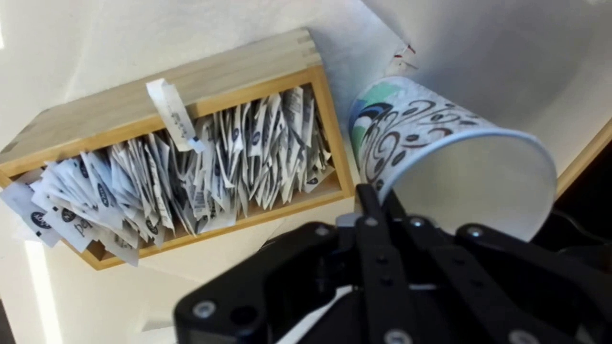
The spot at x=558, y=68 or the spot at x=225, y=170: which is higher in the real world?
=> Of the spot at x=558, y=68 and the spot at x=225, y=170, the spot at x=225, y=170 is higher.
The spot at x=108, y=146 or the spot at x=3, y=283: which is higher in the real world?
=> Of the spot at x=108, y=146 and the spot at x=3, y=283, the spot at x=108, y=146 is higher.
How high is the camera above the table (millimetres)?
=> The camera is 219 mm above the table.
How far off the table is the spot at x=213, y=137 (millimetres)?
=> Measured up from the table, the spot at x=213, y=137 is at 61 mm.
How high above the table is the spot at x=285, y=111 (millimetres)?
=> The spot at x=285, y=111 is 58 mm above the table.
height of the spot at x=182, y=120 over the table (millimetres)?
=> Measured up from the table, the spot at x=182, y=120 is at 68 mm.
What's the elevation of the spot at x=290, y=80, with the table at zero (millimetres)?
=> The spot at x=290, y=80 is 62 mm above the table.
